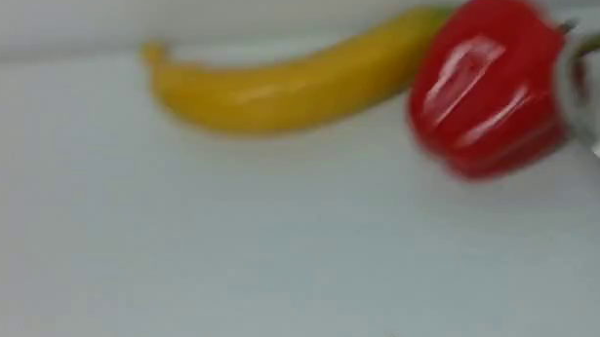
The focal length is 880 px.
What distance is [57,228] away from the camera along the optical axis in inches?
16.50

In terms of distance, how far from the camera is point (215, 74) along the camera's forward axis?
1.407 feet

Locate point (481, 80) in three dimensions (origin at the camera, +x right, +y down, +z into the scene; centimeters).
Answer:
(8.0, -3.9, 38.7)

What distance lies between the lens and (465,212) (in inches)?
16.01

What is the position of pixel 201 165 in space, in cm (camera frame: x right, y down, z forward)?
(-4.8, -0.2, 43.7)

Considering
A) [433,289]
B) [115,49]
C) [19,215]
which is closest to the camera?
[433,289]

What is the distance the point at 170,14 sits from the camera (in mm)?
472

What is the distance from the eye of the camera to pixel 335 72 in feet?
1.383

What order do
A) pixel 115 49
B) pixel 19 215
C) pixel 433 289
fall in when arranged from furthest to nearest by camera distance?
pixel 115 49 → pixel 19 215 → pixel 433 289

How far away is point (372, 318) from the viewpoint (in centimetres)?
37.6

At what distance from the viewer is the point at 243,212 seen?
0.417m

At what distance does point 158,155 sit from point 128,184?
22 mm

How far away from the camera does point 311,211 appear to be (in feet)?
1.359

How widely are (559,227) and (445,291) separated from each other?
0.210ft

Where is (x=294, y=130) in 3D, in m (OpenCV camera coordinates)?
(-0.003, -0.019, 0.445)

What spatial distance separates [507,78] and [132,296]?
0.627 feet

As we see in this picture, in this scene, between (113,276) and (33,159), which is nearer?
(113,276)

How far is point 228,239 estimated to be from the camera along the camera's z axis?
0.408 metres

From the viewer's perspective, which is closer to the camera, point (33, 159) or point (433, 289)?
point (433, 289)

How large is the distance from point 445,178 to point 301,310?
0.319ft

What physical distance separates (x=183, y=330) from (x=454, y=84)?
6.35 inches

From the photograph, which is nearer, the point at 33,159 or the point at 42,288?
the point at 42,288

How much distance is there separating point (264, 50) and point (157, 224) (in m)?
0.126
